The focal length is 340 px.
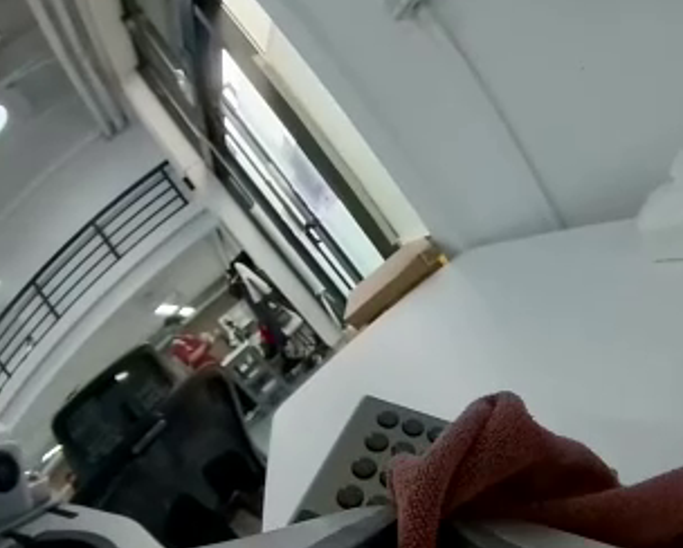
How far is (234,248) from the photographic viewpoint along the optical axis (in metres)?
4.65

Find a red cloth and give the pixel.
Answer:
[630,504]

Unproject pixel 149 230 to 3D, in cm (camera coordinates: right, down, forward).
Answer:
(-271.2, -67.6, 476.1)

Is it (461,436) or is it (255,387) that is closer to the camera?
(461,436)

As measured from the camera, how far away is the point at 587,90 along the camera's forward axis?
37.0cm

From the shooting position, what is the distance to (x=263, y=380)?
3762 millimetres

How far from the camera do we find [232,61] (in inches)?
76.09

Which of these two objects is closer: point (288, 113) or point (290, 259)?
point (288, 113)

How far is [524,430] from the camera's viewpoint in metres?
0.09

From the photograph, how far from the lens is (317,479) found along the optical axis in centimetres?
11.3

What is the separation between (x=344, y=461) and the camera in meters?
0.12

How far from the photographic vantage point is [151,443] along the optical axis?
65.0 centimetres

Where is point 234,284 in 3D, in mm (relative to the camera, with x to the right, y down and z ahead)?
(-1263, 98, 4087)

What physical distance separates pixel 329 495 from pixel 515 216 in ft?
2.12

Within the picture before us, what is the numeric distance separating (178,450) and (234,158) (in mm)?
2999

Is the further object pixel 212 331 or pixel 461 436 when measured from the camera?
pixel 212 331

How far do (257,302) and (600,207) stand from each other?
3.79 meters

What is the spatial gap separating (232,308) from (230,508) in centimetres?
370.9
